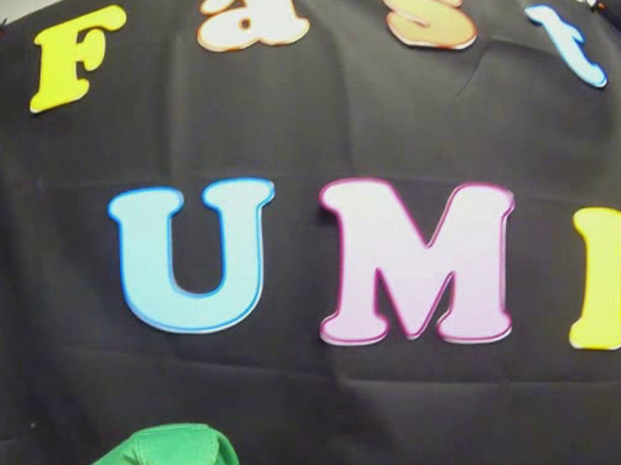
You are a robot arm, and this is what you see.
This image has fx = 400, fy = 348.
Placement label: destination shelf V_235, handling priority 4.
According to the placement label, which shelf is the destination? Shelf V_235
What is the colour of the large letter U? The large letter U is light blue with a darker blue edge.
Camera distance of the black cloth wall @ (x=252, y=361) (meters)? Roughly is fine. 0.67m
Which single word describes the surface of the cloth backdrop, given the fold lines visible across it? Creased
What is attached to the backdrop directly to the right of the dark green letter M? The letter M is pale pink with a darker pink edge, not dark green, and a partly visible yellow shape is to its right.
